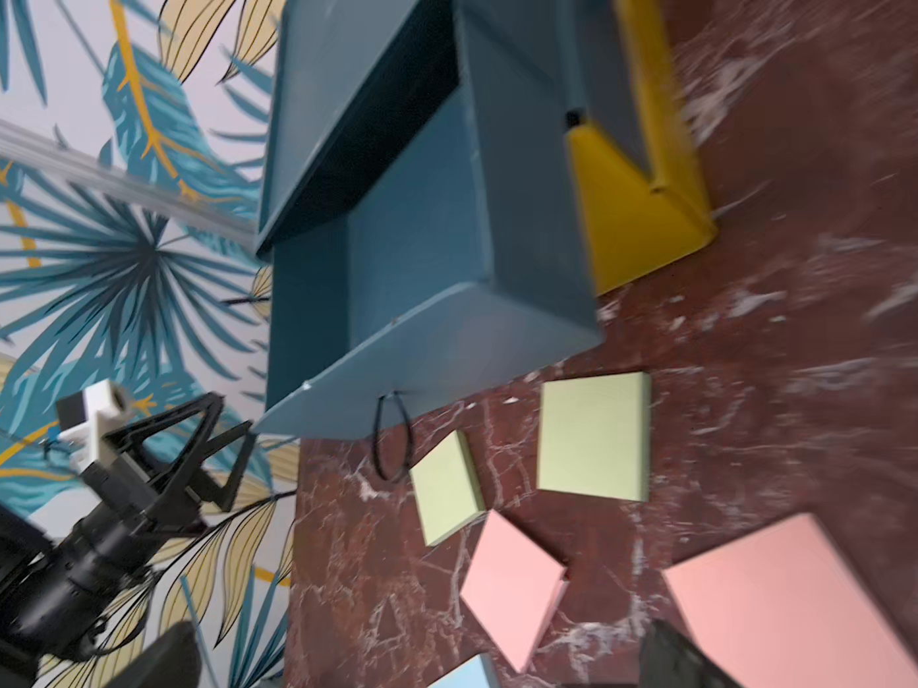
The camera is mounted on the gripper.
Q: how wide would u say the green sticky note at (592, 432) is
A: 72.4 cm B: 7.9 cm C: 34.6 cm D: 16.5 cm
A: B: 7.9 cm
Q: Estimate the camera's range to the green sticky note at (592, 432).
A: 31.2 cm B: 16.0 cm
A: A: 31.2 cm
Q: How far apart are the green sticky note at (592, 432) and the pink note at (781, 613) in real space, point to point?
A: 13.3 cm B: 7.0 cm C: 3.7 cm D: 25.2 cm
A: A: 13.3 cm
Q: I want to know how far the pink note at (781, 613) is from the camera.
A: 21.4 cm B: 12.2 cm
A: A: 21.4 cm
